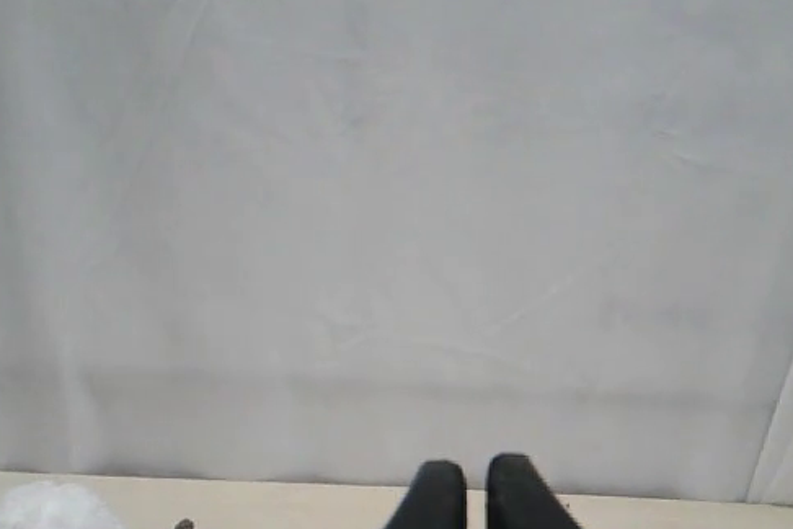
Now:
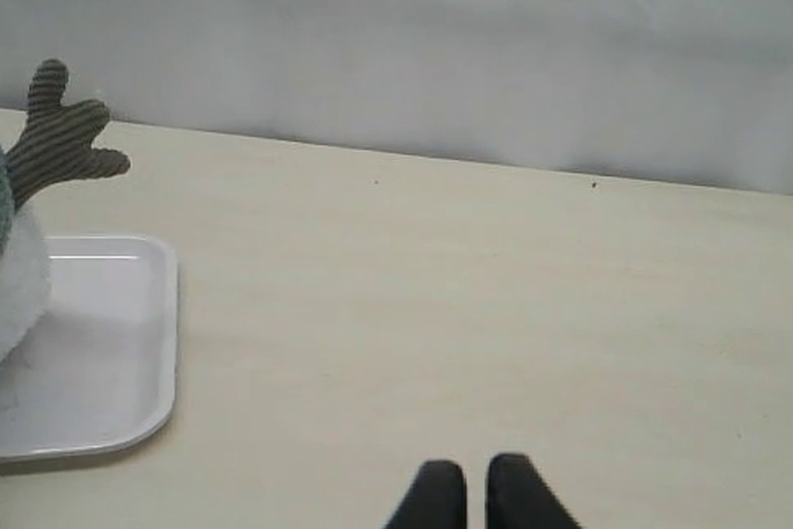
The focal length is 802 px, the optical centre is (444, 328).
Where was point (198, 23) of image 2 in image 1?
[260, 407]
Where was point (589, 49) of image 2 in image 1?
[553, 406]
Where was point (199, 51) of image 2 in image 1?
[260, 425]
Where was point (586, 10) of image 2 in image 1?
[547, 380]
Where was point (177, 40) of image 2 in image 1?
[243, 419]
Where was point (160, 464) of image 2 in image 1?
out of view
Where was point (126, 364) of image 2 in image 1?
out of view
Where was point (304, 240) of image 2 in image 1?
out of view
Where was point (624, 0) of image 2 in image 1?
[573, 373]
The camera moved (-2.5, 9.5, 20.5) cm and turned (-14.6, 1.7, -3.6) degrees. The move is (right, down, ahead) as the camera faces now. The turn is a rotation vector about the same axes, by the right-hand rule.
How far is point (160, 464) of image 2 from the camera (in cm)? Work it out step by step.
Match in image 1: out of view, so can't triangulate
Depth by eye ≈ 36.7 cm
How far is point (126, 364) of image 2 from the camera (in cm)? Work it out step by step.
Match in image 1: out of view, so can't triangulate
Depth by eye ≈ 41.8 cm
